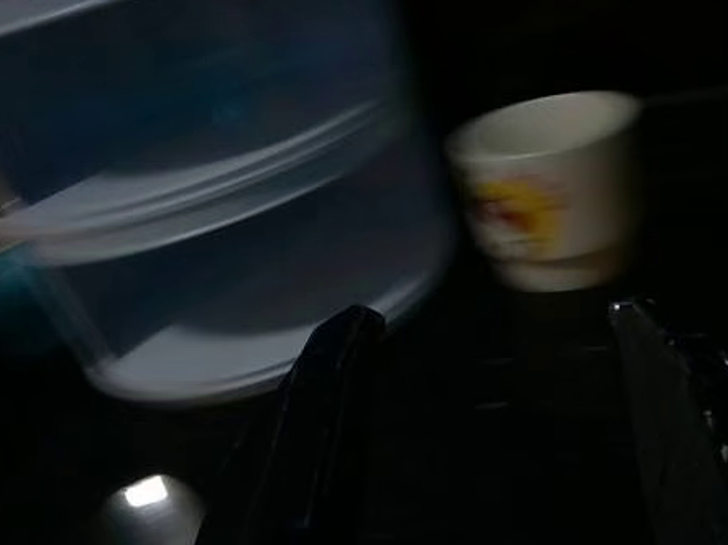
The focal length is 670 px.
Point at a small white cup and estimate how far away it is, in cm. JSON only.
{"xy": [556, 191], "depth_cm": 33.4}
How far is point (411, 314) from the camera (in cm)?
38.6
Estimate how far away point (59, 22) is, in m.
0.269
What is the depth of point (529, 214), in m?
0.343
